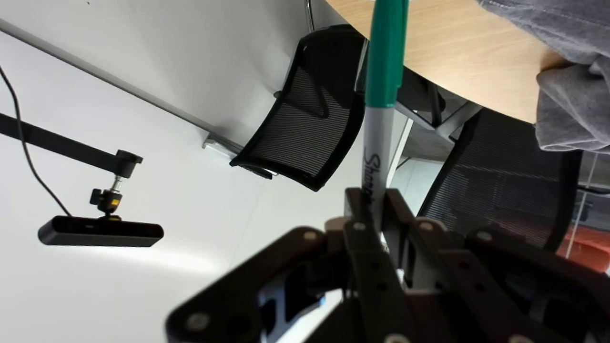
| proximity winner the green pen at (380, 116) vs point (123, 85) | the green pen at (380, 116) |
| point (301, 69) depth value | 1310 mm |
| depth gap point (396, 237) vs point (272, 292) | 44 mm |
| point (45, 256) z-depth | 1035 mm |
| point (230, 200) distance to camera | 1403 mm |
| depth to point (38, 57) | 919 mm |
